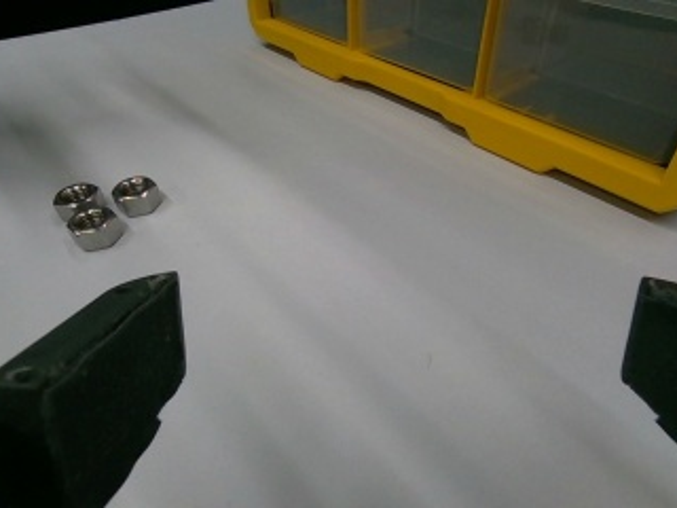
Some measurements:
### The nuts at (100, 214) closer than 100 mm to the lens? Write 1 for yes and 0 for no.
0

### Estimate, in the real 3D scene, the distance from the nuts at (100, 214) to the spot at (606, 437). No need to be exact.
I get 240 mm.

### Which is the more distant of the spot at (606, 437) and the spot at (307, 81)?
the spot at (307, 81)

### At what distance from the camera does the spot at (606, 371) appear? No need to be exact.
Roughly 167 mm.

### Quick sanity check: the spot at (593, 100) more than 100 mm out from the camera? Write 1 for yes and 0 for no.
1

### whether the spot at (261, 70) is farther from the viewer than the spot at (411, 434)
Write 1 for yes and 0 for no.
1

